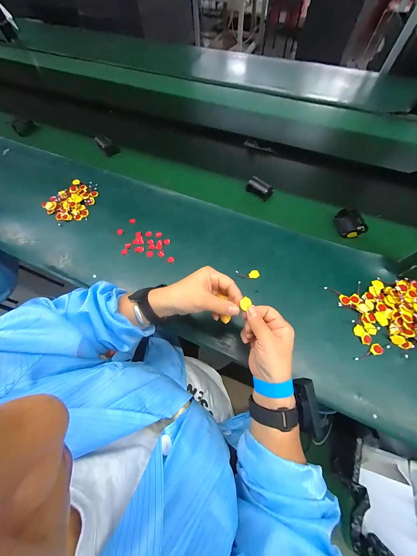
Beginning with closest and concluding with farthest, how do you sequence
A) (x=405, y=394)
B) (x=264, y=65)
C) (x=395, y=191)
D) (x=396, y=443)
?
1. (x=405, y=394)
2. (x=396, y=443)
3. (x=395, y=191)
4. (x=264, y=65)

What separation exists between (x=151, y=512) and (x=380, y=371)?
44.4 centimetres

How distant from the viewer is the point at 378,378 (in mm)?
389

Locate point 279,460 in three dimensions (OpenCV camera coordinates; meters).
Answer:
(0.087, 0.225, 0.249)

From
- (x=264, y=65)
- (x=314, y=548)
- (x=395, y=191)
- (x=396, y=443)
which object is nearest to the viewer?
(x=314, y=548)

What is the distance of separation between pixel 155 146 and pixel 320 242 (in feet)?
2.308

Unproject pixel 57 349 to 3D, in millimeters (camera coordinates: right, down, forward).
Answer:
(-192, 92, 257)

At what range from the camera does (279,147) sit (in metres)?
0.671

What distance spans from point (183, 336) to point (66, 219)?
0.486 meters

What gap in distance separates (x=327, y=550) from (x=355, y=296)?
0.389 metres

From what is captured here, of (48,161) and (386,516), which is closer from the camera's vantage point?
(386,516)

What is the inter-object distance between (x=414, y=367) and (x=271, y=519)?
38.0 cm

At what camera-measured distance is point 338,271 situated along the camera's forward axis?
0.467 metres

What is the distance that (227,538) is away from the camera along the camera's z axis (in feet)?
0.644

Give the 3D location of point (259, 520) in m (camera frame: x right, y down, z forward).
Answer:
(0.058, 0.274, 0.228)

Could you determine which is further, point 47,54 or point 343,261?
point 47,54

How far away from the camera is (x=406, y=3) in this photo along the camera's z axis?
112.1 cm

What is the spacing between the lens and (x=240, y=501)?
254mm

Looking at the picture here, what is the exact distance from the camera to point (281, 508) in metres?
0.230

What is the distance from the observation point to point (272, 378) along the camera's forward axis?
268mm

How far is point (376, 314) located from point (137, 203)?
2.163ft

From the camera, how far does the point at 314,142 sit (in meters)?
0.794

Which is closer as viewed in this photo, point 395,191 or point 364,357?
point 364,357
